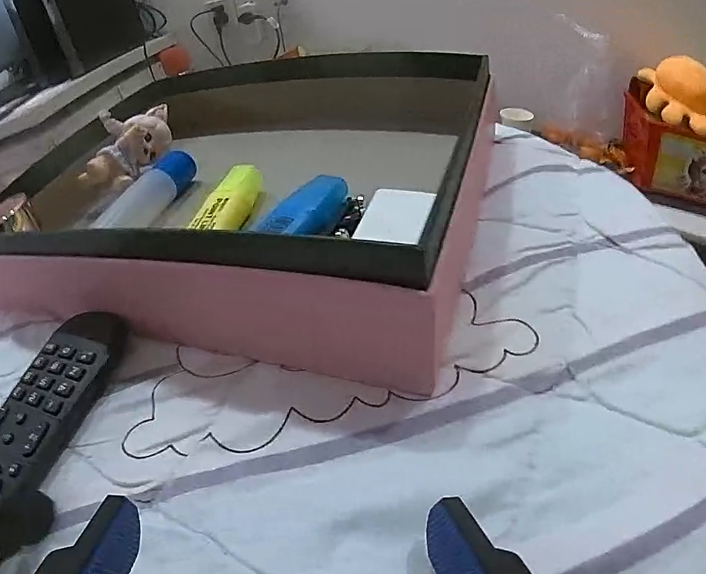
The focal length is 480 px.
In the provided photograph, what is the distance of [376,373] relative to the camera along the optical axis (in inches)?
6.24

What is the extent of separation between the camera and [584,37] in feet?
2.595

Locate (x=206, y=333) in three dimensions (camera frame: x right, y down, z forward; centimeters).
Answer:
(-5.7, 1.7, 17.9)

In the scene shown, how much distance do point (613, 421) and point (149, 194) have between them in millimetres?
260

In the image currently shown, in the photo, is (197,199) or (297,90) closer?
(197,199)

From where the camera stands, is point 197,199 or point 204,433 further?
point 197,199

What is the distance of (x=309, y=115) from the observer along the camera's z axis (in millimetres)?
346

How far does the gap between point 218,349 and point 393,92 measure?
8.96 inches

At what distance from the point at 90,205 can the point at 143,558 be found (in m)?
0.278

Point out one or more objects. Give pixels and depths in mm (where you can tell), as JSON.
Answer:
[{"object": "blue-capped tube", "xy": [151, 190], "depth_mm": 264}, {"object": "pink box", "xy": [313, 317], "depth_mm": 152}, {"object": "white block", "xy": [394, 213], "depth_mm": 198}, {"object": "blue case", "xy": [301, 205], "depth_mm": 222}, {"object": "yellow marker", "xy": [228, 197], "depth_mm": 244}, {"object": "orange plush", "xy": [684, 92]}]

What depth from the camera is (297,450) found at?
0.473 feet

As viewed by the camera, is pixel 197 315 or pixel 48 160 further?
pixel 48 160

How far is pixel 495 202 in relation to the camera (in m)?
0.242

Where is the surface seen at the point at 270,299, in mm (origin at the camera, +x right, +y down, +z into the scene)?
(-27, 4, 154)

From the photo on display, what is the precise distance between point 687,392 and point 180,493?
18.5cm

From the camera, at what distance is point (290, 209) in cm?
22.1

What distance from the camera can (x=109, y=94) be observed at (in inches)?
37.27

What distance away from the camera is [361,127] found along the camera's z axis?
13.07 inches
